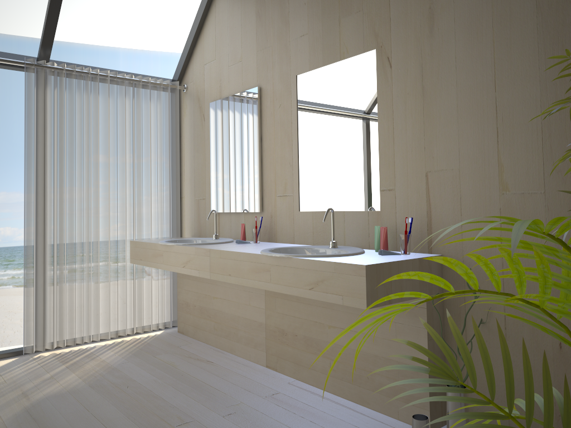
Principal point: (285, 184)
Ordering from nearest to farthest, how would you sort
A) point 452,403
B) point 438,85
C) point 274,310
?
point 452,403 → point 438,85 → point 274,310

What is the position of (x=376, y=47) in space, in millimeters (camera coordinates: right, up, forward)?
(485, 728, 2626)

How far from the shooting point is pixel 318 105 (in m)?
2.98

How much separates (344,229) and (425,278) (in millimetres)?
2123

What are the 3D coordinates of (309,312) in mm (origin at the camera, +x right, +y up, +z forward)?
(138, -731, 2805)

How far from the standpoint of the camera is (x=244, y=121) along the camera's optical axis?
354 cm

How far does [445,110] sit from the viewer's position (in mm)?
2299

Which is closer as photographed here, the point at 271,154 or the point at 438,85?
the point at 438,85

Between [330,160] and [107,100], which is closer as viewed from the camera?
[330,160]

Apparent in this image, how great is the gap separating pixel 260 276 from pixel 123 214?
71.1 inches

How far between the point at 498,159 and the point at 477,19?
2.06ft

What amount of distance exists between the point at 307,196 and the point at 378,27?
3.49 ft

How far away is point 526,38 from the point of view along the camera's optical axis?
6.61 ft

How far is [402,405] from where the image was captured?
2.30 meters

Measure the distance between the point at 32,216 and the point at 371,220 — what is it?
2.38m

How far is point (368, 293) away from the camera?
77.6 inches

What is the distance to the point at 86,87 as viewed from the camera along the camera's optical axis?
12.4 feet

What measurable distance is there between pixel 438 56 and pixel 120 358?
2.77 metres

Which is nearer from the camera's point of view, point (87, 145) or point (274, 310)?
point (274, 310)

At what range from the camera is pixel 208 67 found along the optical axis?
3988mm

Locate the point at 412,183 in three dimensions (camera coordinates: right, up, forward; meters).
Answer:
(0.63, 0.01, 2.44)

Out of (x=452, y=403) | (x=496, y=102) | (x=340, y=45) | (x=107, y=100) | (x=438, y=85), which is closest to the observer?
(x=452, y=403)

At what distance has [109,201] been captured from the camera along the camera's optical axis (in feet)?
12.4
